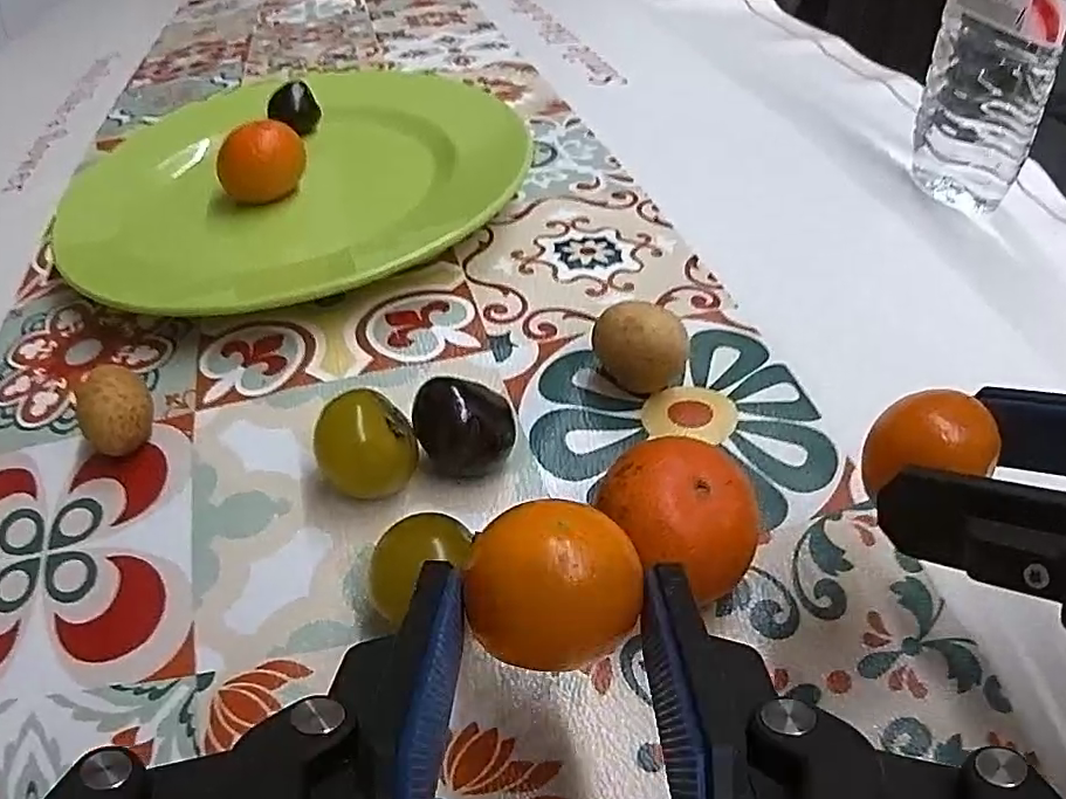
Want the green tomato @ (360, 435) farther from the image centre? Push it from which side, right or left?
Right.
To slide the green tomato @ (360, 435) away from the centre of the photo, which side of it should I push, left or right?
Right.
